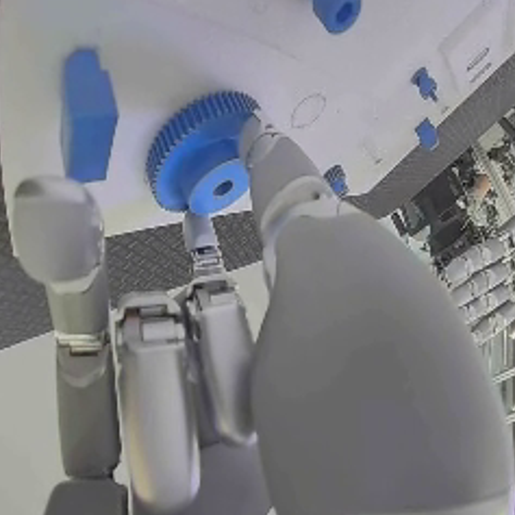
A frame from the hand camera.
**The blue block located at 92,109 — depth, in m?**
Looks like 0.057 metres.

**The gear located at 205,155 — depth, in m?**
Looks like 0.117 metres.

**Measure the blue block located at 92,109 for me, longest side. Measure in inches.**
I make the blue block located at 92,109 about 1.2 inches.

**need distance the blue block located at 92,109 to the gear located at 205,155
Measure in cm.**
That's roughly 6.2 centimetres.

